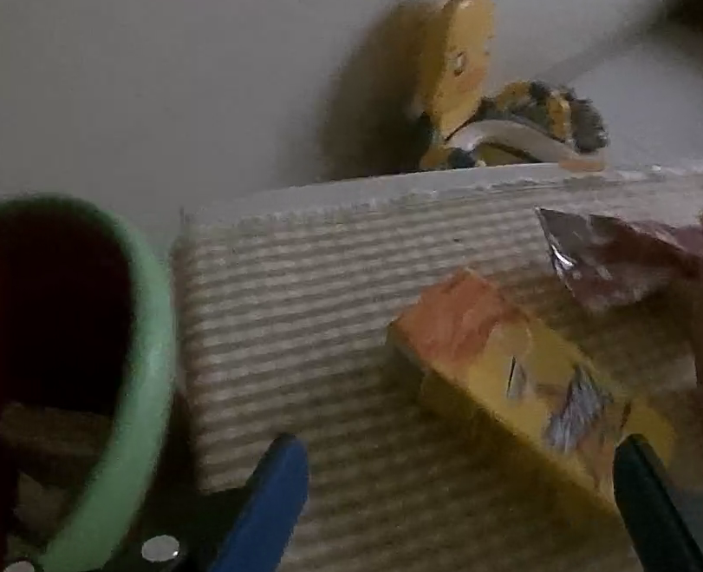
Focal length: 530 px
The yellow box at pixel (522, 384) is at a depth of 215 mm.
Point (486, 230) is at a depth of 318 mm.
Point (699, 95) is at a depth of 1394 mm.
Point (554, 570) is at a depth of 196 mm.
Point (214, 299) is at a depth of 279 mm.
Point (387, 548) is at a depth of 204 mm.
